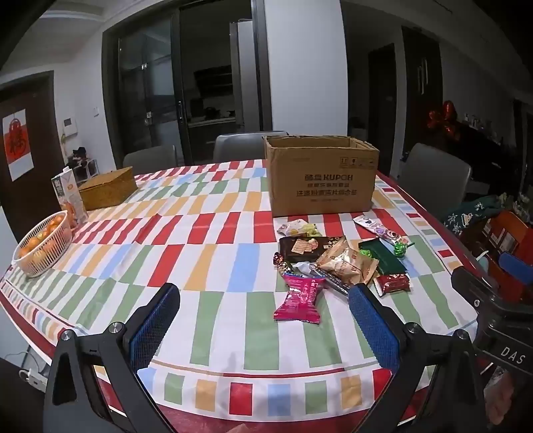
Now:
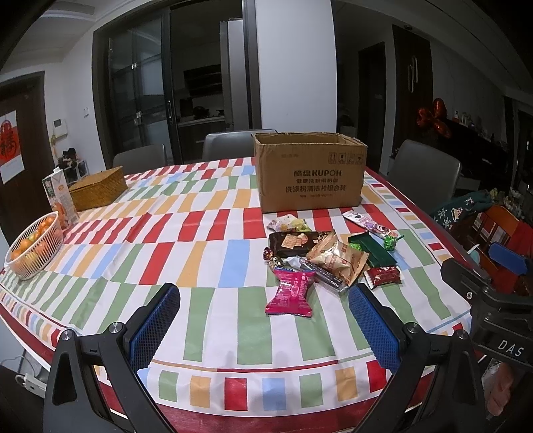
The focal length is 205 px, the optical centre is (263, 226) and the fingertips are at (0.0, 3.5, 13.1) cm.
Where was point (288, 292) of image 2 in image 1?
[297, 298]
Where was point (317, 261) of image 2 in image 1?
[327, 268]
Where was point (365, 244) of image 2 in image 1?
[376, 251]
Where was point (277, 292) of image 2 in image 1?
[286, 298]
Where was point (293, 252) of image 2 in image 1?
[303, 258]
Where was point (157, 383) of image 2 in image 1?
[163, 385]
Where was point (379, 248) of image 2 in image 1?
[389, 255]
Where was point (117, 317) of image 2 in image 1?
[124, 318]
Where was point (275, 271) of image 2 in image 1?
[285, 277]
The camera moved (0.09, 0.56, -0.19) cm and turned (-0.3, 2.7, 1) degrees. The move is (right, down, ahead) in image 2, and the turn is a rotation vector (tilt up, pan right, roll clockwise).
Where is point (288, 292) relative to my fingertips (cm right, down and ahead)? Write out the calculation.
In image 1: (297, 298)
Lens distortion: small
With the camera's turn undone = (297, 298) rotated by (0.3, -2.7, -1) degrees = (288, 296)
Parallax in y = 296 - 292 = 4 px, too small to triangulate
Depth by eye ≈ 23.6 cm
Right of the camera ≈ 3.0 cm
Down from the camera ≈ 7.9 cm
Offset = (right, down, depth) - fingertips = (3.0, 7.9, 23.6) - (0.0, 3.5, 13.1) = (3.0, 4.4, 10.5) cm
Between the fingers? no
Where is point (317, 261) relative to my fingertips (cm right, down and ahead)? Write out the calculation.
In image 1: (327, 268)
Lens distortion: small
With the camera's turn undone = (327, 268) rotated by (0.3, -2.7, -1) degrees = (317, 265)
Parallax in y = 265 - 261 = 4 px, too small to triangulate
Depth by eye ≈ 28.4 cm
Right of the camera ≈ 7.7 cm
Down from the camera ≈ 5.1 cm
Offset = (right, down, depth) - fingertips = (7.7, 5.1, 28.4) - (0.0, 3.5, 13.1) = (7.7, 1.6, 15.3) cm
Between the fingers? no
